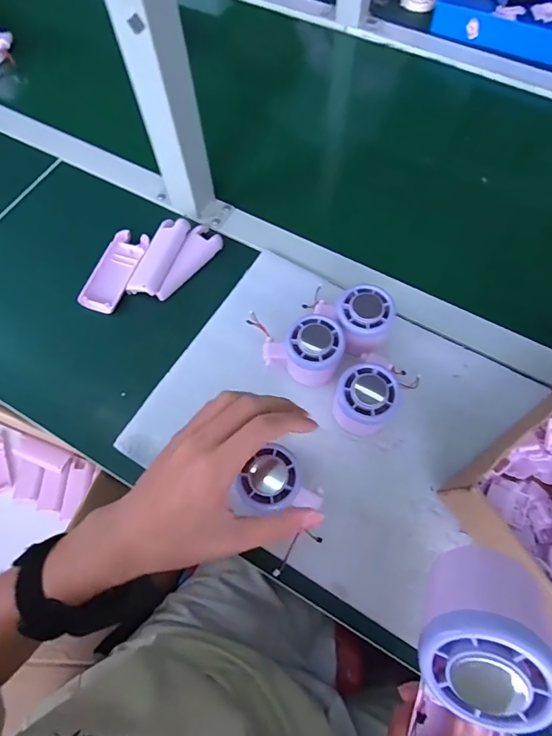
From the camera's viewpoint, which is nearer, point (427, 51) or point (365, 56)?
point (427, 51)

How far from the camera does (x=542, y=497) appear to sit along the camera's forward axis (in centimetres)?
37.4

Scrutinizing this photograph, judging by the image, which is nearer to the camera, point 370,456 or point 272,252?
point 370,456

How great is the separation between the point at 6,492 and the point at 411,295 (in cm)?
74.6

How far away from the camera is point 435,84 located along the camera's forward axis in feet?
2.66

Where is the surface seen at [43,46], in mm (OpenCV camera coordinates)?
(-804, -1110, 1484)

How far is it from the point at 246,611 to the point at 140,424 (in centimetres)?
25.6

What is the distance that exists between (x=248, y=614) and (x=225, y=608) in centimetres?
2.8

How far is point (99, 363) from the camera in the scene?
0.47 m

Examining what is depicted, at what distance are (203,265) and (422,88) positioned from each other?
0.64 m

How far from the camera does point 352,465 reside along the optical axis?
40.6 cm

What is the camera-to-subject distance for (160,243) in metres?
0.50

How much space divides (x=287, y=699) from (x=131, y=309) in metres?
0.44

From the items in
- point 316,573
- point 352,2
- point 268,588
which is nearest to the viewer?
point 316,573

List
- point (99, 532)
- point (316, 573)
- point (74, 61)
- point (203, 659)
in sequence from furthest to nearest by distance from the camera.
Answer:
point (74, 61) > point (203, 659) > point (316, 573) > point (99, 532)

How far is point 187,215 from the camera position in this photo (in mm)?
536

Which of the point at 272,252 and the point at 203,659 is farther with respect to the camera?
the point at 272,252

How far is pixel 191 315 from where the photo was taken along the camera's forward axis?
0.47 m

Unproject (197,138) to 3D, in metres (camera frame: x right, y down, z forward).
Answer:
(-0.085, -0.251, 0.469)

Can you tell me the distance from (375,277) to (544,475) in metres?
0.30

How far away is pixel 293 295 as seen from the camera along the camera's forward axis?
476mm

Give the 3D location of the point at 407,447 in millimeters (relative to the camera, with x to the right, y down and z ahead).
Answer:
(128, 77, 416)

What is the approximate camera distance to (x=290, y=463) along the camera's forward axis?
0.36 m
